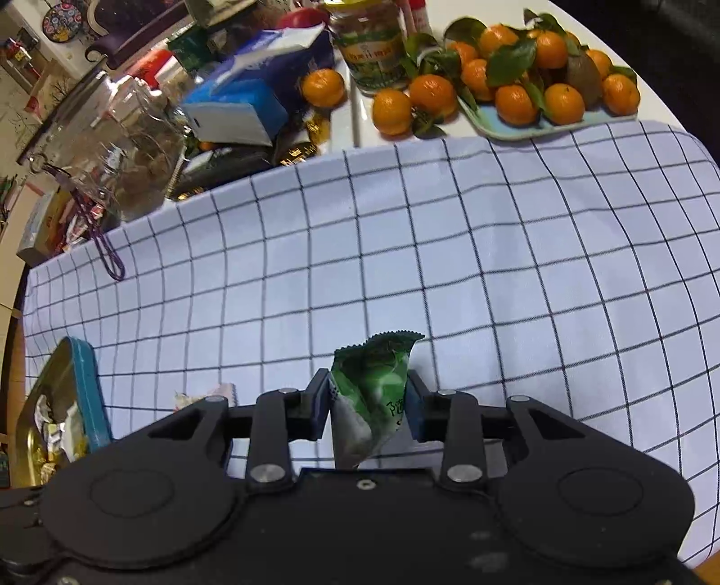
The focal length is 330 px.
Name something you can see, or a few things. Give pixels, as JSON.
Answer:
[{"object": "glass jar", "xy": [131, 152]}]

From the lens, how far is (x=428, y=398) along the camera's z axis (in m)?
0.10

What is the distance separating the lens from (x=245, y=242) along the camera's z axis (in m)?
0.28

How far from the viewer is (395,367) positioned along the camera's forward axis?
132mm

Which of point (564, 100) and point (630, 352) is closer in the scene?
point (630, 352)

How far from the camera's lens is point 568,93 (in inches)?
8.38

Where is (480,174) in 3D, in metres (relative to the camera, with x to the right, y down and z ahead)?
(0.088, -0.095, 0.242)

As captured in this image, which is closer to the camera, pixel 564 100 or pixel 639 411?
pixel 639 411

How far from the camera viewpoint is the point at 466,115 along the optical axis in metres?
0.28

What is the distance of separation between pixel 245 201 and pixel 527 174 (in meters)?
0.24

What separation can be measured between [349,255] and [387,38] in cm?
21.5

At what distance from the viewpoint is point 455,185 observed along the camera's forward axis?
24.8 cm

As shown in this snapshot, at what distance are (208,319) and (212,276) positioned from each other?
0.04 meters

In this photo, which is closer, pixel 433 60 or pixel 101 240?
pixel 433 60

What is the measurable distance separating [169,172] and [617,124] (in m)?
0.49

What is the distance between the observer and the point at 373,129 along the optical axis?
296mm

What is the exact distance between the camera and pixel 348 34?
0.25m

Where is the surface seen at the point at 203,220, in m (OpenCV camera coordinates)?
(-0.153, -0.069, 0.279)
